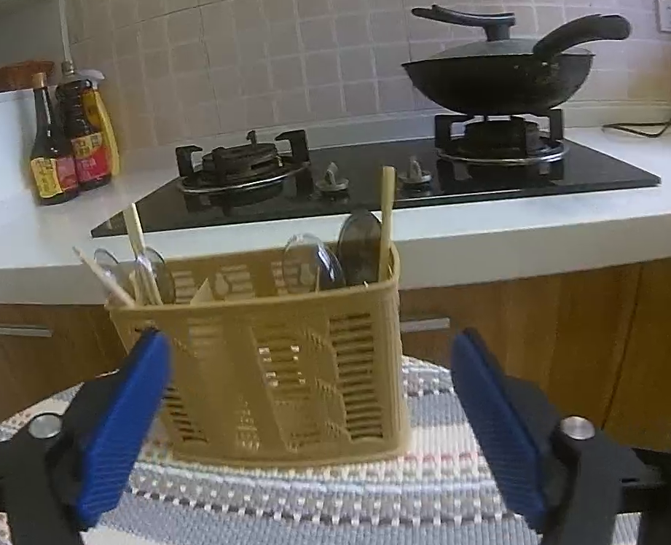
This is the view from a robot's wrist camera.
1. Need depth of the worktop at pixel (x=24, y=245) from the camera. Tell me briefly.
It's roughly 0.519 m from the lens.
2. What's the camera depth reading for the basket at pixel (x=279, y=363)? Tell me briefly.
It's 0.264 m away.
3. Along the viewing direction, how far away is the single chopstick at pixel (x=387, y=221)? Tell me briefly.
0.279 m or so.
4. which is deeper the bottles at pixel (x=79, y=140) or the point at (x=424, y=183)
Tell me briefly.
I'd go with the bottles at pixel (x=79, y=140).
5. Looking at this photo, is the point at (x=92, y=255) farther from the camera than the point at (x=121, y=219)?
No
